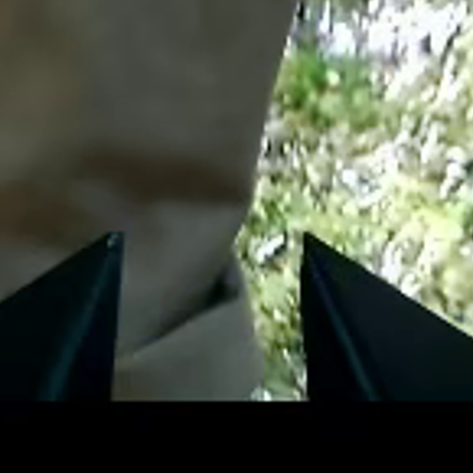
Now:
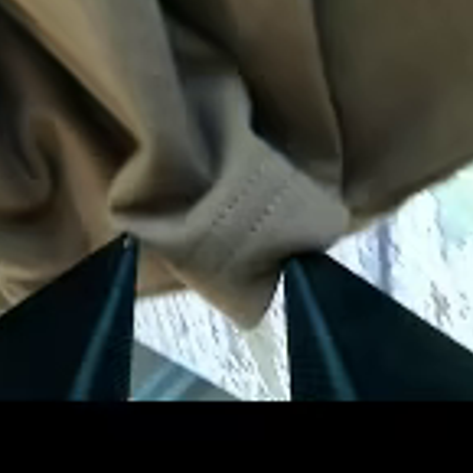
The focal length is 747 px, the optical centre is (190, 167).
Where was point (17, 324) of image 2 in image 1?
on the gripper
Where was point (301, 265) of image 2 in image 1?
on the gripper
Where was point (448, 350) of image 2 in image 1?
on the gripper
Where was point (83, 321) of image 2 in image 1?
on the gripper
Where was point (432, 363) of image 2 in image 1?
on the gripper
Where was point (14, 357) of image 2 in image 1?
on the gripper
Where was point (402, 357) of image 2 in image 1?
on the gripper
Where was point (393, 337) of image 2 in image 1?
on the gripper
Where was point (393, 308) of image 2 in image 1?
on the gripper
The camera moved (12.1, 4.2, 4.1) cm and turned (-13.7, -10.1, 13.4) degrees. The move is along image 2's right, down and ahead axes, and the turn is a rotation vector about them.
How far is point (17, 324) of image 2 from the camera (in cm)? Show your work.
Match in image 1: it moves with the camera, so can't triangulate
Estimated depth ≈ 11.8 cm
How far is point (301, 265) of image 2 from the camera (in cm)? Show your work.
Match in image 1: it moves with the camera, so can't triangulate
Estimated depth ≈ 14.5 cm
